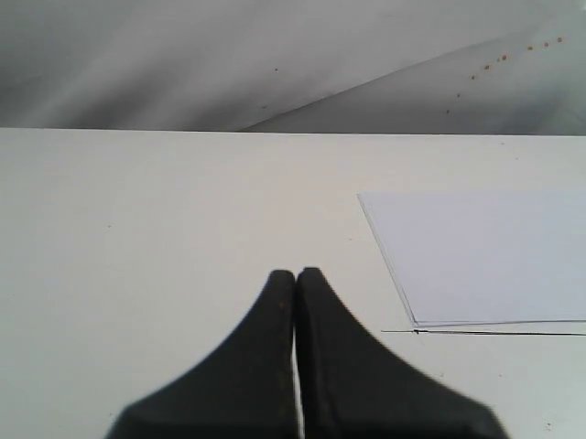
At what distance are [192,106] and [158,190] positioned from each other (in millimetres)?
323

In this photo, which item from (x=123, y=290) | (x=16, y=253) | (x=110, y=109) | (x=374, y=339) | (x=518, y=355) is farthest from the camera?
(x=110, y=109)

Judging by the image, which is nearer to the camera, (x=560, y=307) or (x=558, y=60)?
(x=560, y=307)

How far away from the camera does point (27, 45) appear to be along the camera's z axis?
736 mm

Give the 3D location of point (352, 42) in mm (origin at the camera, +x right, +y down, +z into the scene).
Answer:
(108, -274, 789)

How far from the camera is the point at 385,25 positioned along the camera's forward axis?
0.775 metres

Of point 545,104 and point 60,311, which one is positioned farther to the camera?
point 545,104

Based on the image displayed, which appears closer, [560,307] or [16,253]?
[560,307]

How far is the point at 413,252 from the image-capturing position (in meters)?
0.471

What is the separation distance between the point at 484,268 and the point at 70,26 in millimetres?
702

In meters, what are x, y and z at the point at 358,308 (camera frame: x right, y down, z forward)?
(0.060, 0.097, 0.402)

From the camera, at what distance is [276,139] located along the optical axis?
0.696m

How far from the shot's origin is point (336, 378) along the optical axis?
66 millimetres

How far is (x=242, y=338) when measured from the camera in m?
0.081

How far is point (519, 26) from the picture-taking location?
791mm

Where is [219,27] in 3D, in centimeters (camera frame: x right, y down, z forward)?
(-12.0, -28.6, 75.6)

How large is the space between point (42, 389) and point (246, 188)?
309 mm

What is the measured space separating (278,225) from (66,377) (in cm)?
24.8

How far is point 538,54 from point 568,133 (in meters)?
0.202

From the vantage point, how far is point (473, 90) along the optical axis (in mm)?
860

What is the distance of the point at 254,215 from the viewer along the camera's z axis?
51.7 cm

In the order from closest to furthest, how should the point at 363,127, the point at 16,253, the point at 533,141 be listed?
the point at 16,253, the point at 533,141, the point at 363,127

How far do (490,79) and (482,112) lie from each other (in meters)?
0.067
